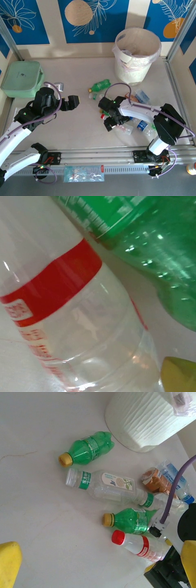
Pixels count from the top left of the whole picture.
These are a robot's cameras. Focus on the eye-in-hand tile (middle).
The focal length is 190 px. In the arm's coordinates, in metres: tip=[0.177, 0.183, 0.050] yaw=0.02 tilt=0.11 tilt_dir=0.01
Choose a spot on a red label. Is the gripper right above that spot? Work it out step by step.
Red label: at (61, 284)
Spot straight below the gripper: (71, 324)
Error right in the picture ≈ -0.006 m
Error up in the picture ≈ 0.047 m
Picture right, in the arm's axes = (cos(yaw), sin(yaw)) = (cos(0.02), sin(0.02)) = (1.000, 0.020)
Picture up, in the arm's axes = (-sin(yaw), cos(yaw)) = (-0.020, 1.000)
Move = error right × picture right + error up × picture up = -0.006 × (1.000, 0.020) + 0.047 × (-0.020, 1.000) = (-0.007, 0.047) m
Goal = tip + move = (0.177, 0.183) + (-0.007, 0.047) = (0.170, 0.230) m
Distance to move = √((-0.007)² + 0.047²) = 0.048 m
Lined up (within 0.02 m)? 0.048 ≥ 0.02, so no
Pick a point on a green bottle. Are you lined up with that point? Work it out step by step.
Green bottle: at (161, 246)
Spot straight below the gripper: (71, 324)
Error right in the picture ≈ 0.021 m
Error up in the picture ≈ 0.062 m
Picture right, in the arm's axes = (cos(yaw), sin(yaw)) = (cos(0.02), sin(0.02)) = (1.000, 0.020)
Picture up, in the arm's axes = (-sin(yaw), cos(yaw)) = (-0.020, 1.000)
Move = error right × picture right + error up × picture up = 0.021 × (1.000, 0.020) + 0.062 × (-0.020, 1.000) = (0.020, 0.062) m
Goal = tip + move = (0.177, 0.183) + (0.020, 0.062) = (0.197, 0.245) m
Distance to move = √(0.020² + 0.062²) = 0.065 m
Lined up (within 0.02 m)? 0.065 ≥ 0.02, so no
